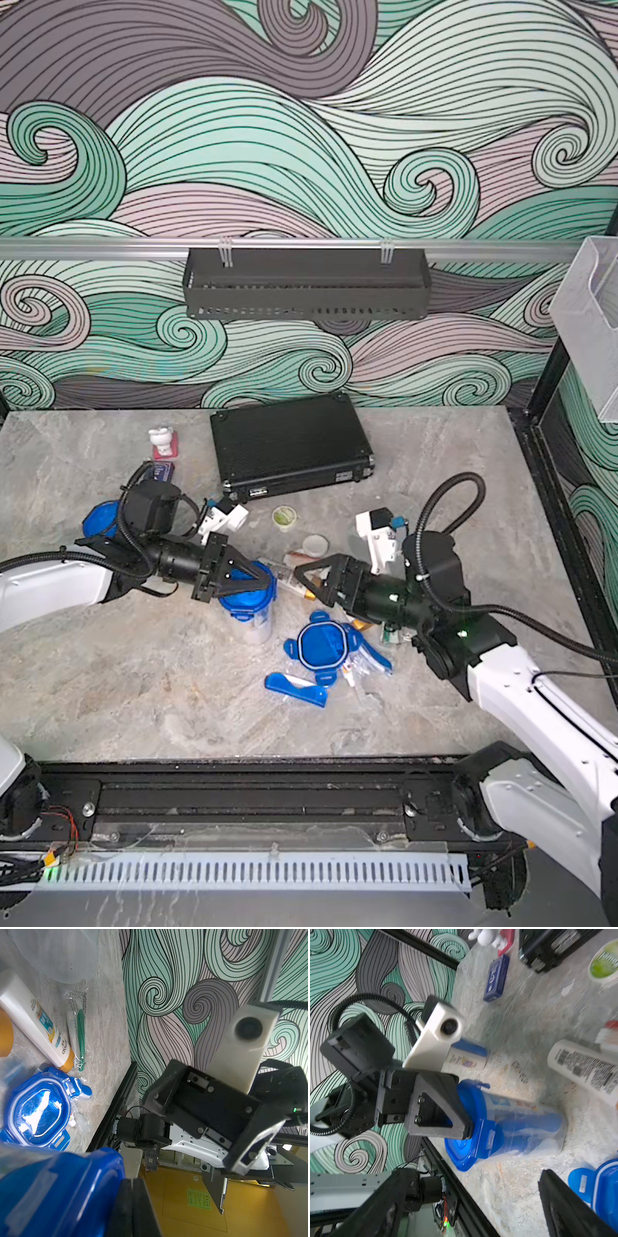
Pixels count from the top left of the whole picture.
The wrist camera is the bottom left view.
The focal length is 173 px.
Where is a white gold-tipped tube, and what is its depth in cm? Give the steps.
Pixel: (31, 1017)
Opposite edges: (23, 1032), (45, 1012)
Size in pixels = sqrt((45 - 23)^2 + (1032 - 1012)^2) = 30 px
Actual size: about 3.1 cm
Depth = focal length * actual size / size in pixels = 173 * 3.1 / 30 = 17.9 cm
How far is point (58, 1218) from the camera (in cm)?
6.0
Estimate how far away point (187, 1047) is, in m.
0.650
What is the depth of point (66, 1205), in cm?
6.3
